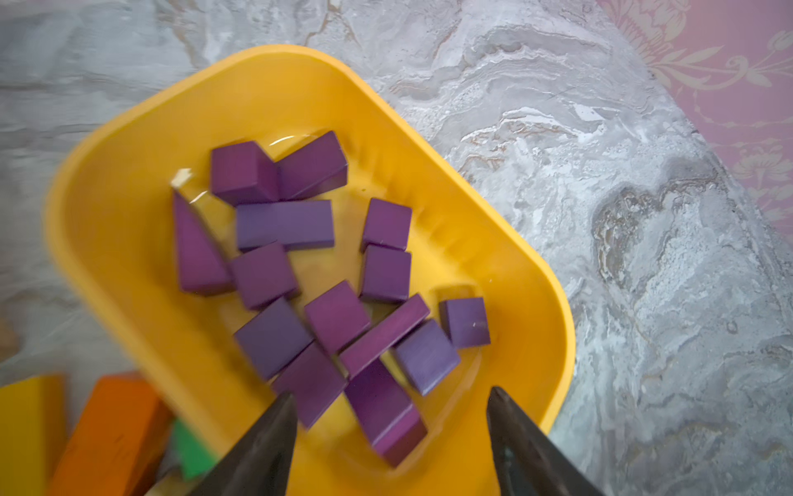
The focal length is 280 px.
To bring the orange block at (114, 451) and the gripper together by moving only the orange block at (114, 451), which way should it go in the camera view: left or right?
right

Which side of the shallow yellow-orange plastic storage bin at (276, 95) would you tap to send it away from the middle of the picture, left or right?
right

